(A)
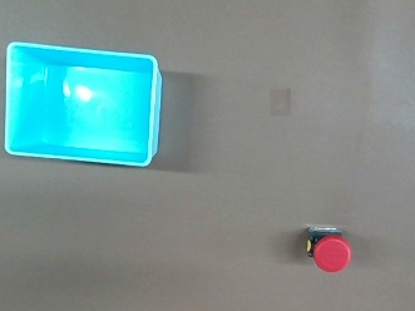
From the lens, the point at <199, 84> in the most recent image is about 56.3 cm away.
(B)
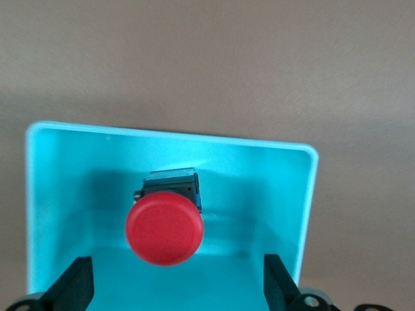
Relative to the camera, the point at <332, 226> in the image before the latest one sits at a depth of 55.6 cm.
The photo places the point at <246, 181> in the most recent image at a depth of 22.1 cm.
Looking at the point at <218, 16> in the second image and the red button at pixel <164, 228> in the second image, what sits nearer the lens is the red button at pixel <164, 228> in the second image.
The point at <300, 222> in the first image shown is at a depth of 55.9 cm.
